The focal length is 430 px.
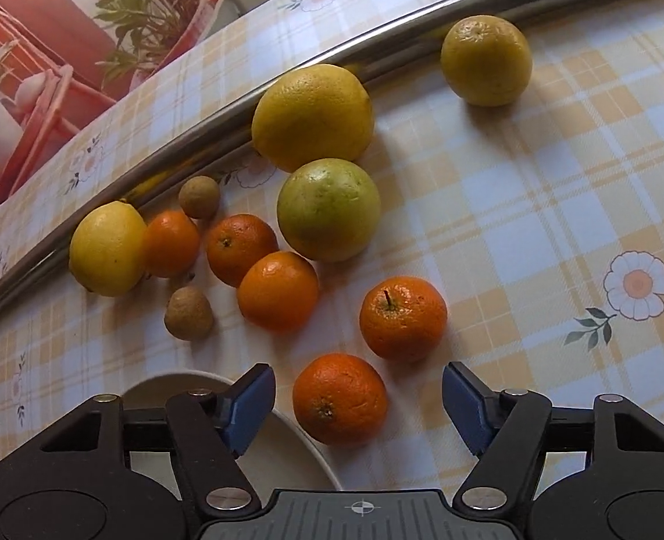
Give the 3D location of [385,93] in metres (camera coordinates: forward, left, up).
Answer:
(0.237, -0.030, 0.103)

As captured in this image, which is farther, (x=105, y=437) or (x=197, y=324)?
(x=197, y=324)

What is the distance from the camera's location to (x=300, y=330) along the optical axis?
21.3cm

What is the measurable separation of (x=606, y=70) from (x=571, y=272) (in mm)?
117

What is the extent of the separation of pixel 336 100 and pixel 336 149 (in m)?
0.024

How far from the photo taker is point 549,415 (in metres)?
0.078

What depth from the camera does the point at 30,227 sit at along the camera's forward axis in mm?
407

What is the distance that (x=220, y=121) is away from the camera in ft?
0.829

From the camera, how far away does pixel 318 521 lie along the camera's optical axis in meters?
0.054

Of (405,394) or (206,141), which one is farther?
(206,141)

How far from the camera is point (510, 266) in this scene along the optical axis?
17.7 centimetres

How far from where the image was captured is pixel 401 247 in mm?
203

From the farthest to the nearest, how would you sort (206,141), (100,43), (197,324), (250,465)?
(100,43) > (206,141) > (197,324) > (250,465)

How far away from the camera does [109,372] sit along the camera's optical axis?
0.269m

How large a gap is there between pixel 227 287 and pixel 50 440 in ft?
0.587

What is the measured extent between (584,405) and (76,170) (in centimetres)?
47.0

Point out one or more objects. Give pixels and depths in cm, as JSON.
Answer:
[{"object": "bright orange mandarin", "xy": [340, 398], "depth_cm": 16.0}, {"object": "white bowl", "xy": [314, 451], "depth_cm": 16.1}]

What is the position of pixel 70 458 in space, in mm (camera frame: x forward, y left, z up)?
(61, 47, -33)
